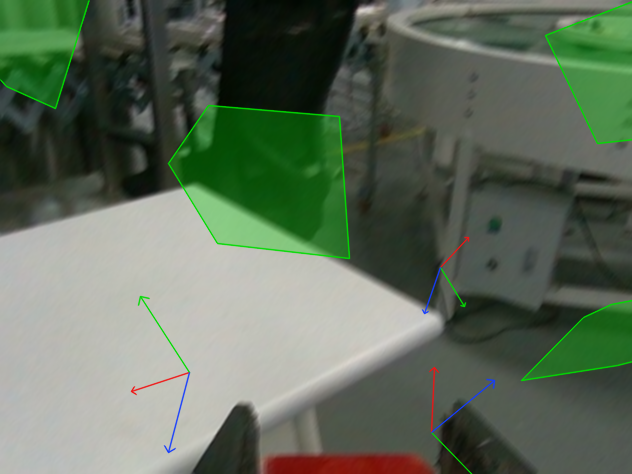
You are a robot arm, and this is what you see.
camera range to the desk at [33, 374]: 0.52 m.
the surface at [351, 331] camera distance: 0.59 m.
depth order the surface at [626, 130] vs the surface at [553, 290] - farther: The surface at [553, 290].
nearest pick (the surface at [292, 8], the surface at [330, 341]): The surface at [330, 341].
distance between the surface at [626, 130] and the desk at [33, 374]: 1.36 m.
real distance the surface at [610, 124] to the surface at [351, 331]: 1.10 m.
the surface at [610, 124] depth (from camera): 1.43 m.
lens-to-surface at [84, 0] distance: 1.43 m.
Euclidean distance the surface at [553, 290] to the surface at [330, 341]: 1.45 m.
